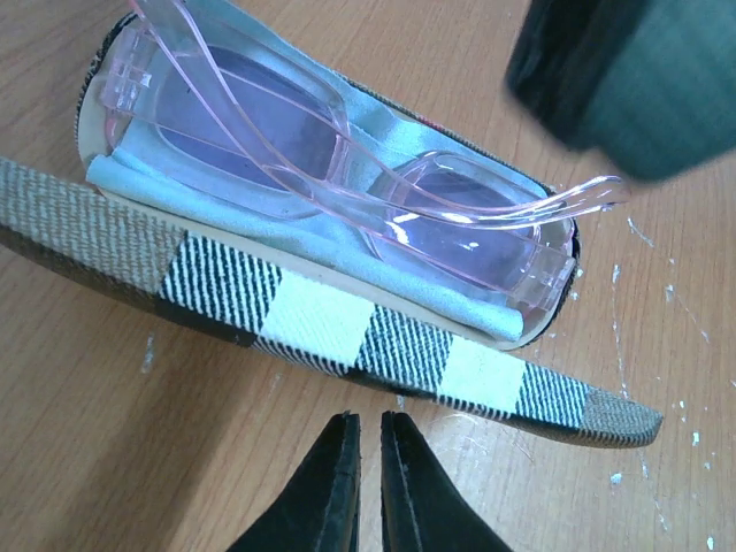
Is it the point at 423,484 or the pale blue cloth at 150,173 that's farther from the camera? The pale blue cloth at 150,173
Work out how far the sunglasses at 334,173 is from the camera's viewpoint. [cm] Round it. Around 13 cm
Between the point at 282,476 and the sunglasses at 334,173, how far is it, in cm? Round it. Around 9 cm
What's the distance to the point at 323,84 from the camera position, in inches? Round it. Around 5 in
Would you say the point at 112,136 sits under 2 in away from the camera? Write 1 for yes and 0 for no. 0
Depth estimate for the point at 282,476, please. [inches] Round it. Around 5 in
